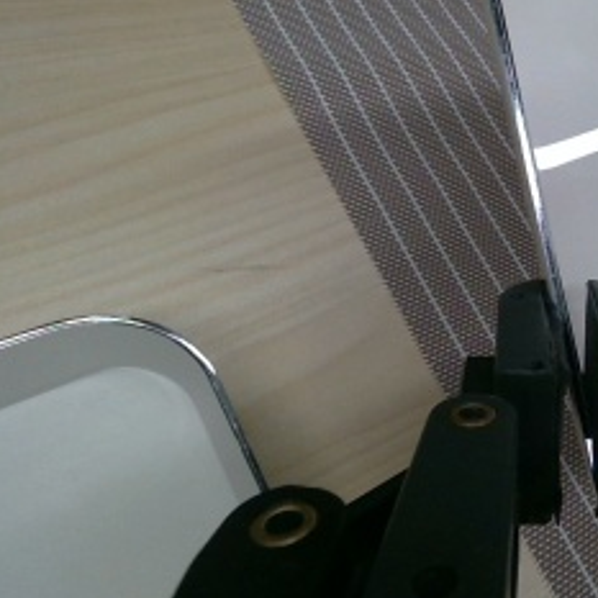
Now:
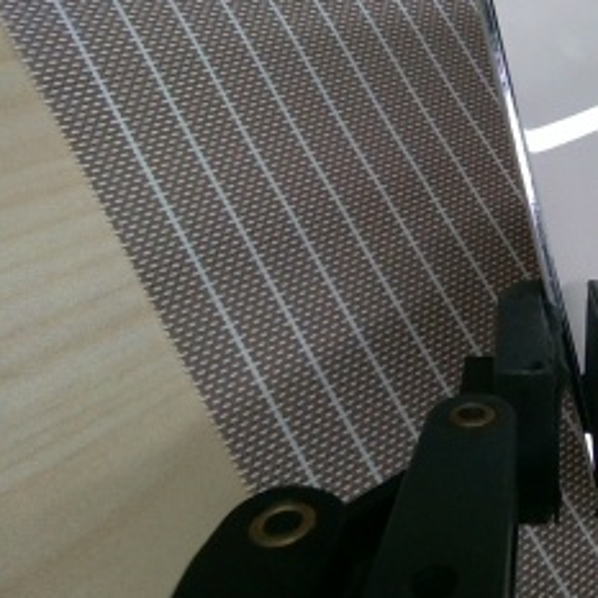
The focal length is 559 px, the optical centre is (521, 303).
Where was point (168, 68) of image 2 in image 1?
[357, 88]
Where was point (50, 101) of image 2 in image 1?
[292, 107]
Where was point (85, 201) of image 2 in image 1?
[315, 168]
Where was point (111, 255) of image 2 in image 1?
[332, 201]
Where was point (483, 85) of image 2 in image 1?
hidden
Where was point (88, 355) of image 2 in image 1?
[323, 259]
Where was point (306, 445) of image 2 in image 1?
[453, 324]
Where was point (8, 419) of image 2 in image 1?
[283, 292]
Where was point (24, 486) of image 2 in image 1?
[294, 330]
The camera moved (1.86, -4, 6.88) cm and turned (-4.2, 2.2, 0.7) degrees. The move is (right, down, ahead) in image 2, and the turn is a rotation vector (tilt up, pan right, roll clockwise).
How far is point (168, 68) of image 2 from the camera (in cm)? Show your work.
Match in image 1: (357, 88)
Lens distortion: small
Corrected for the turn = (357, 88) rotated by (4.2, -2.2, -0.7) degrees = (325, 39)
Parallax in x = 325 - 168 = 157 px
Pixels from centre = 325 - 521 = -196 px
Depth = (focal length · move right - pixels from centre · move ahead) / parallax = (559 · 1.86 - (-196) · 6.88) / 157 = (1039.74 - (-1348.48)) / 157 = 2388.22 / 157 = 15.2 cm
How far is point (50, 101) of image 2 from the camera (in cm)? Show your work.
Match in image 1: (292, 107)
Lens distortion: small
Corrected for the turn = (292, 107) rotated by (4.2, -2.2, -0.7) degrees = (257, 59)
Parallax in x = 257 - 50 = 207 px
Pixels from centre = 257 - 521 = -264 px
Depth = (focal length · move right - pixels from centre · move ahead) / parallax = (559 · 1.86 - (-264) · 6.88) / 207 = (1039.74 - (-1816.32)) / 207 = 2856.06 / 207 = 13.8 cm
